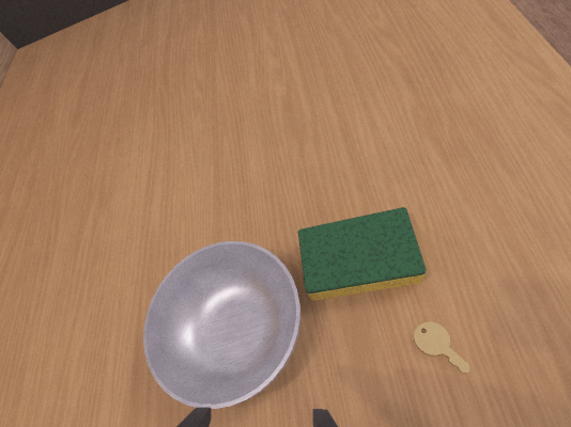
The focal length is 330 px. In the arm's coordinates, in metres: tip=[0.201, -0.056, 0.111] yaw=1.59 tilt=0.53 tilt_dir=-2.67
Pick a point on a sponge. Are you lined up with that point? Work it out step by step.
Sponge: at (360, 255)
Going straight down, the gripper lands at: (316, 415)
Gap right in the picture ≈ 0.049 m
Gap up in the picture ≈ 0.125 m
Picture right, in the arm's axes = (cos(yaw), sin(yaw)) = (cos(1.59), sin(1.59)) = (-0.019, 1.000)
Picture up, in the arm's axes = (-sin(yaw), cos(yaw)) = (-1.000, -0.019)
Move = gap right × picture right + gap up × picture up = 0.049 × (-0.019, 1.000) + 0.125 × (-1.000, -0.019) = (-0.126, 0.047) m
New position = tip + move = (0.201, -0.056) + (-0.126, 0.047) = (0.075, -0.009) m
Distance to move = √((-0.126)² + 0.047²) = 0.134 m
Lined up (within 0.02 m)? 0.134 ≥ 0.02, so no
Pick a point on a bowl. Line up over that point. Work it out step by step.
Bowl: at (221, 325)
Going straight down, the gripper lands at: (316, 415)
Gap right in the picture ≈ -0.089 m
Gap up in the picture ≈ 0.078 m
Picture right, in the arm's axes = (cos(yaw), sin(yaw)) = (cos(1.59), sin(1.59)) = (-0.019, 1.000)
Picture up, in the arm's axes = (-sin(yaw), cos(yaw)) = (-1.000, -0.019)
Move = gap right × picture right + gap up × picture up = -0.089 × (-0.019, 1.000) + 0.078 × (-1.000, -0.019) = (-0.076, -0.090) m
New position = tip + move = (0.201, -0.056) + (-0.076, -0.090) = (0.125, -0.146) m
Distance to move = √((-0.076)² + (-0.090)²) = 0.118 m
Lined up already (within 0.02 m)? 0.118 ≥ 0.02, so no
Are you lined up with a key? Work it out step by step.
Key: at (437, 344)
Going straight down, the gripper lands at: (316, 415)
Gap right in the picture ≈ 0.100 m
Gap up in the picture ≈ 0.052 m
Picture right, in the arm's axes = (cos(yaw), sin(yaw)) = (cos(1.59), sin(1.59)) = (-0.019, 1.000)
Picture up, in the arm's axes = (-sin(yaw), cos(yaw)) = (-1.000, -0.019)
Move = gap right × picture right + gap up × picture up = 0.100 × (-0.019, 1.000) + 0.052 × (-1.000, -0.019) = (-0.054, 0.099) m
New position = tip + move = (0.201, -0.056) + (-0.054, 0.099) = (0.147, 0.043) m
Distance to move = √((-0.054)² + 0.099²) = 0.113 m
Lined up (within 0.02 m)? 0.113 ≥ 0.02, so no
